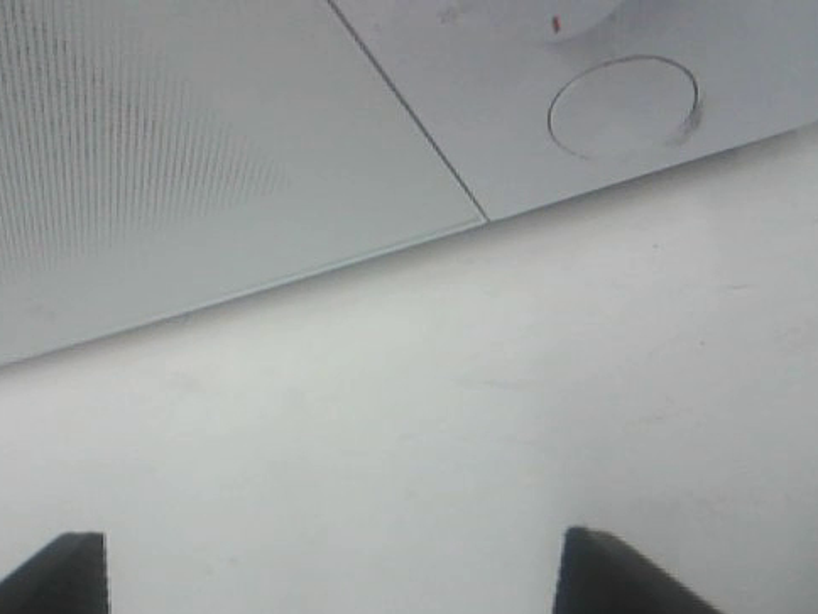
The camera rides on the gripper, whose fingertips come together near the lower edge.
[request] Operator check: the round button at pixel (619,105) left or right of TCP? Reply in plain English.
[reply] It's right for the round button at pixel (619,105).
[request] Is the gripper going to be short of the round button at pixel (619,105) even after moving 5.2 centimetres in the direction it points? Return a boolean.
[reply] True
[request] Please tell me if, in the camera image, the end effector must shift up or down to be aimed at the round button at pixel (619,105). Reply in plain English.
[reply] Head up to aim at the round button at pixel (619,105).
